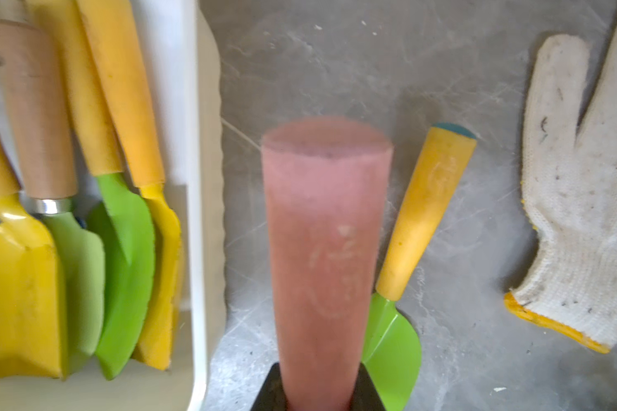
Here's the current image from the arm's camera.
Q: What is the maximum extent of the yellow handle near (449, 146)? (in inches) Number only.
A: 4.0
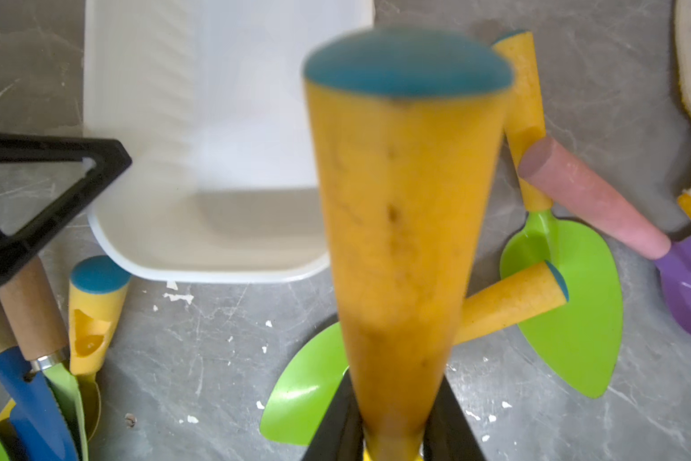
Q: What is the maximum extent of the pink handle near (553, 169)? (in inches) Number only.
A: 4.2
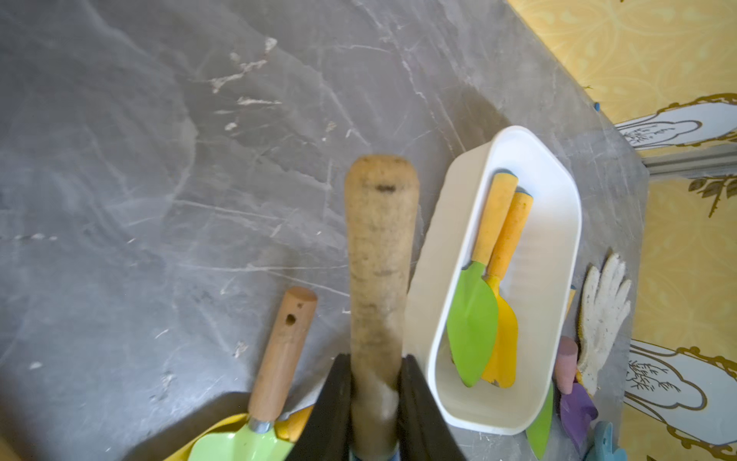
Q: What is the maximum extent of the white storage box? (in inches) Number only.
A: 9.6
